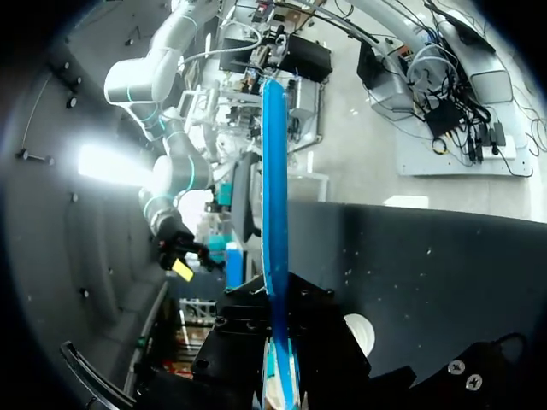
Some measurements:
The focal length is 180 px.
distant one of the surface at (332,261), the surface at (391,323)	the surface at (332,261)
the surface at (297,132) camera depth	7 feet
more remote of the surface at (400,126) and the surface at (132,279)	the surface at (132,279)
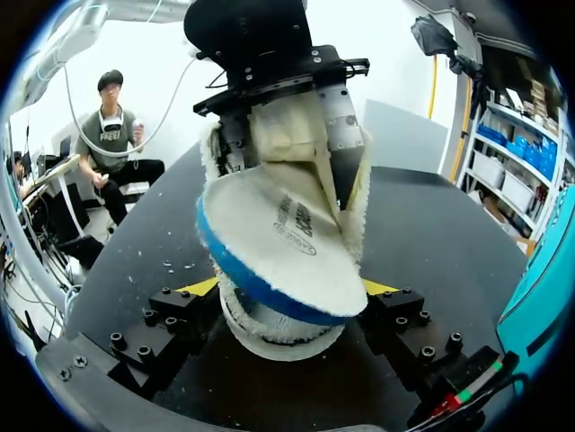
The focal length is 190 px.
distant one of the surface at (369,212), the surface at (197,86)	the surface at (197,86)
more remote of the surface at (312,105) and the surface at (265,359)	the surface at (312,105)
